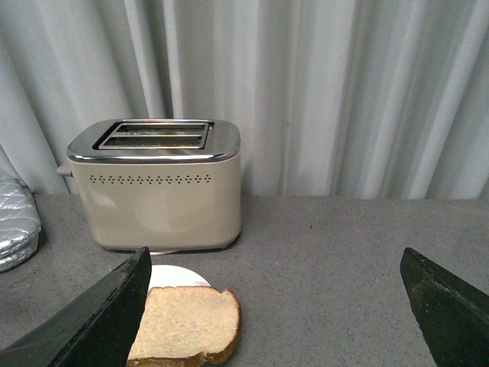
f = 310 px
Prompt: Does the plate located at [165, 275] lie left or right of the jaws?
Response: left

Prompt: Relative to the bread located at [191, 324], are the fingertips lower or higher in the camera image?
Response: Higher.

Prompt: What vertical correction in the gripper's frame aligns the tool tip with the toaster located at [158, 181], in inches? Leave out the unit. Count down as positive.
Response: 5.4

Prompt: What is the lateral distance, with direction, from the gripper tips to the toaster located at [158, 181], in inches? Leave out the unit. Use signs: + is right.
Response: -5.1

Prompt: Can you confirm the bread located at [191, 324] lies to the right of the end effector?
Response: No.

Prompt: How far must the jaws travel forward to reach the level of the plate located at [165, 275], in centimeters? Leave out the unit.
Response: 24.8

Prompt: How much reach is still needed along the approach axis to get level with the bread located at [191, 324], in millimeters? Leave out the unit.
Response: 157

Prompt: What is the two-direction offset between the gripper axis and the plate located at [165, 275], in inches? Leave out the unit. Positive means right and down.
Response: -5.0, 10.6

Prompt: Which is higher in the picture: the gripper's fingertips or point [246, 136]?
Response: Point [246, 136].

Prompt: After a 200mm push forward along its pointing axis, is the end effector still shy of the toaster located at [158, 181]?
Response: Yes.

